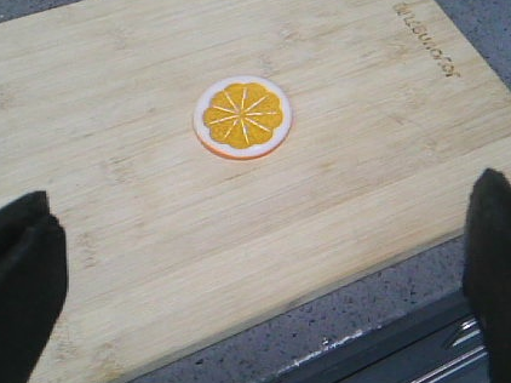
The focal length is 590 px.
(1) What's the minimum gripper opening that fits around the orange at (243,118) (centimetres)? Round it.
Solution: 6
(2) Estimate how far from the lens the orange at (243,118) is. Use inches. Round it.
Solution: 13
